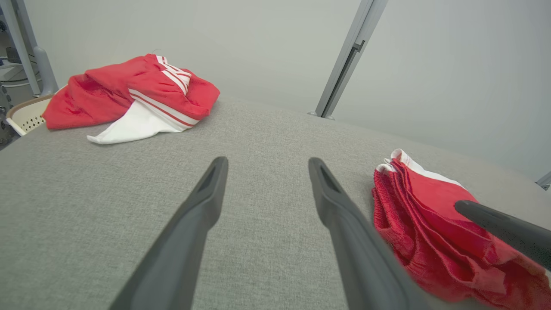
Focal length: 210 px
Input: How far away does pixel [317, 98] sit from the point where this was shot? Use a full sentence.
Output: In this image, the depth of pixel [317, 98] is roughly 0.727 m.
Input: Which of these is closer to the viewer: pixel [425, 239] or pixel [156, 160]? Use a full sentence.
Output: Checking pixel [425, 239] against pixel [156, 160], the one with less depth is pixel [425, 239].
Input: What's the camera's distance to pixel [450, 260]? Use a full sentence.
Output: Pixel [450, 260] sits 0.173 m from the camera.
Input: Could you estimate how far pixel [428, 236] is from the camera? Use a full sentence.
Output: The depth of pixel [428, 236] is 0.193 m.
Input: Please identify which of pixel [118, 36] and pixel [295, 222] is nearest the camera. Use a full sentence.
Output: In the comparison between pixel [118, 36] and pixel [295, 222], the closer to the camera is pixel [295, 222].
Input: Measure pixel [156, 160] to pixel [118, 36], straight line. Use a full sentence.
Output: The 3D distance between pixel [156, 160] and pixel [118, 36] comes to 0.627 m.
